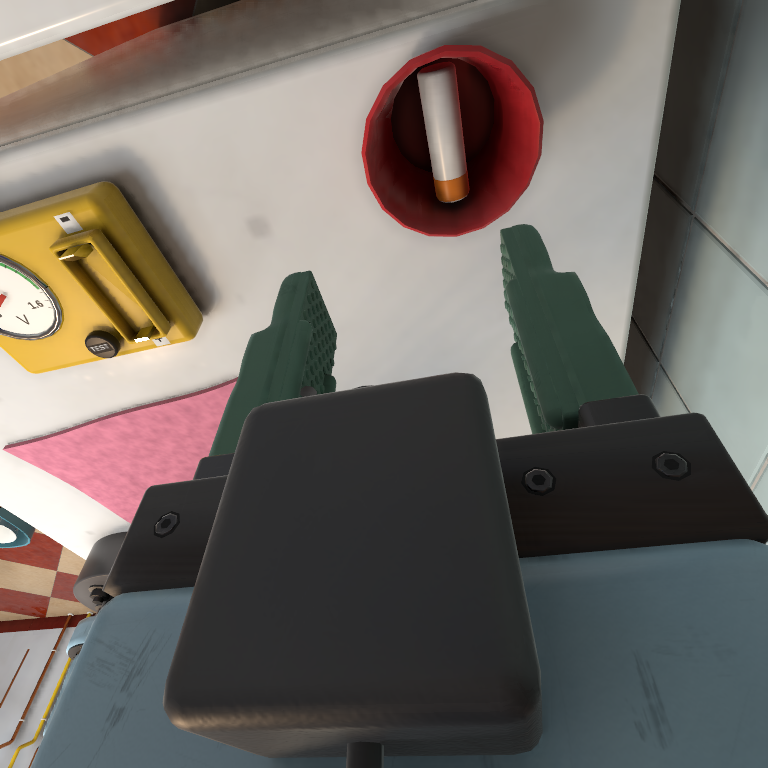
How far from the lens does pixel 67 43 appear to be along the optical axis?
887 mm

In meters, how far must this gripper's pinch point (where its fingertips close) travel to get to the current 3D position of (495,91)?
0.104

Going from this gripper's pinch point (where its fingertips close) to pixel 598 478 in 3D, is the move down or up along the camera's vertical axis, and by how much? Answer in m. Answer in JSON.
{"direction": "down", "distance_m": 0.046}

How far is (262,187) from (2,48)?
11.3 centimetres

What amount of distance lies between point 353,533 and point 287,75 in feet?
0.706

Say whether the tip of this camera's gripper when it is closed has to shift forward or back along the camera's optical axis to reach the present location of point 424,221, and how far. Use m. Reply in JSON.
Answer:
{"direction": "forward", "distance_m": 0.044}

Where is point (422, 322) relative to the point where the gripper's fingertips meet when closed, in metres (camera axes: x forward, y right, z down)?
(0.134, 0.015, -0.006)

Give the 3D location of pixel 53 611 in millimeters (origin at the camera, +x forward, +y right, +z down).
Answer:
(3053, -2177, 1498)

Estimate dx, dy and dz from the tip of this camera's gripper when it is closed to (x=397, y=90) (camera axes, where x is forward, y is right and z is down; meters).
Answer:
(0.038, -0.003, -0.089)

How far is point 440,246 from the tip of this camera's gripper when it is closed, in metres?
0.108

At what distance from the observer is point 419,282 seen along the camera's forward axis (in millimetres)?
268

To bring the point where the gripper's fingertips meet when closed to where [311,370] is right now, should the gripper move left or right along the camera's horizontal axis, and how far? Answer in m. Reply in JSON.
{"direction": "left", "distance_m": 0.030}

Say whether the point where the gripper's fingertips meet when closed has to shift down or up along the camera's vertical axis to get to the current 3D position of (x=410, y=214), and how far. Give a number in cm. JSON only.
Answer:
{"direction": "up", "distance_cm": 4.0}

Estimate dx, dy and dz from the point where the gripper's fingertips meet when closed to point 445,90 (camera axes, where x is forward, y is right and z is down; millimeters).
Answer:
(16, 14, -76)

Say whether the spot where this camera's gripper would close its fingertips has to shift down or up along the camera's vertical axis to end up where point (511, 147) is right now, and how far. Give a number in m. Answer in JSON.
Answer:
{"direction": "up", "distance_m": 0.065}

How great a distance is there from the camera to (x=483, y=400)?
0.175 feet

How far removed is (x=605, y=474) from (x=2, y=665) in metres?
4.208

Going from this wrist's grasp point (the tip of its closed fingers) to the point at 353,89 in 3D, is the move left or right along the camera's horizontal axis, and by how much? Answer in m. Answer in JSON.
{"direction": "left", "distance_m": 0.022}

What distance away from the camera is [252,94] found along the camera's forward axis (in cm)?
20.2

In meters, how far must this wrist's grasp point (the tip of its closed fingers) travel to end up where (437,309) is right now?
0.130
